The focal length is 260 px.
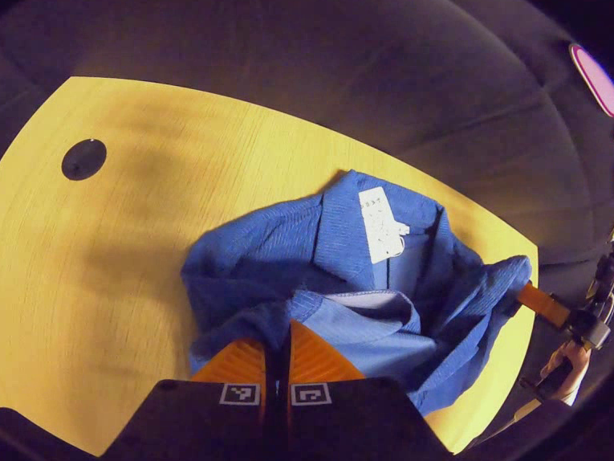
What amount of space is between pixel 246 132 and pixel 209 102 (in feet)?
0.247

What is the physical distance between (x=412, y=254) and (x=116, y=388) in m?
0.428

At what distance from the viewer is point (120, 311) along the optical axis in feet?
0.663

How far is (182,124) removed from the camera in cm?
26.5

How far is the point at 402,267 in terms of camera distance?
0.333 m

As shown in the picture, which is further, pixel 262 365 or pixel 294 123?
pixel 294 123

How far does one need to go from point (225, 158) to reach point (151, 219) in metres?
0.117

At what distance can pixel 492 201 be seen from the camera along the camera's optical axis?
0.429 metres

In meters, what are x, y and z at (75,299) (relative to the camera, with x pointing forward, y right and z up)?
(0.184, -0.247, -0.087)

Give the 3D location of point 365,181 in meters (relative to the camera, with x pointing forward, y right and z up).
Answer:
(0.332, 0.079, 0.073)

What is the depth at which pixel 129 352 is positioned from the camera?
0.196 metres

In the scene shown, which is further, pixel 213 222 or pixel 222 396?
pixel 213 222

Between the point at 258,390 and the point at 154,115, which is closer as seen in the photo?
the point at 258,390

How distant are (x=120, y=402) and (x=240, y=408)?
0.270 meters

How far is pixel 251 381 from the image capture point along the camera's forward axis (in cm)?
8.2

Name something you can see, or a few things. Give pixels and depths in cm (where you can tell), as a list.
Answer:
- blue garment (323, 275): 28.1 cm
- white tag (384, 222)
- wooden table (83, 275): 19.4 cm

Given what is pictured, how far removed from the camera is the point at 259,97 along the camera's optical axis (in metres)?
0.296

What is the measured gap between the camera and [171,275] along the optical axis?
0.233m
